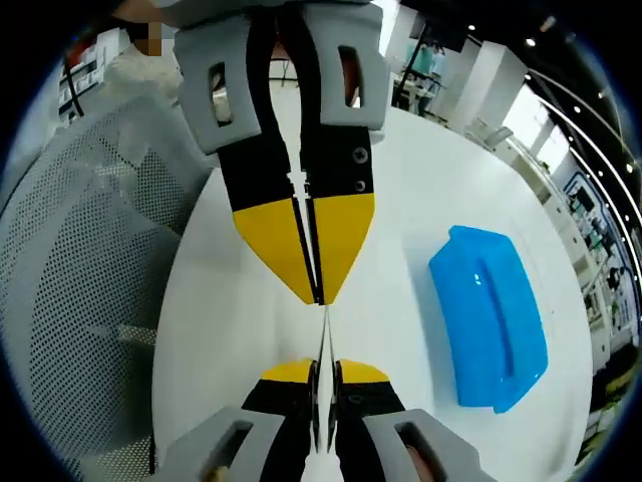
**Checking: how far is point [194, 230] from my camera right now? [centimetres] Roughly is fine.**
17 cm

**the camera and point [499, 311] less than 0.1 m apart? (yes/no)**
no

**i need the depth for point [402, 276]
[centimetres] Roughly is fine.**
19 cm

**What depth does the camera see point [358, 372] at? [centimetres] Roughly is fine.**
9 cm

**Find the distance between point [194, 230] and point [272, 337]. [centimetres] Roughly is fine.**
12 cm

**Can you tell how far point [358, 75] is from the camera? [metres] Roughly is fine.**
0.05 m

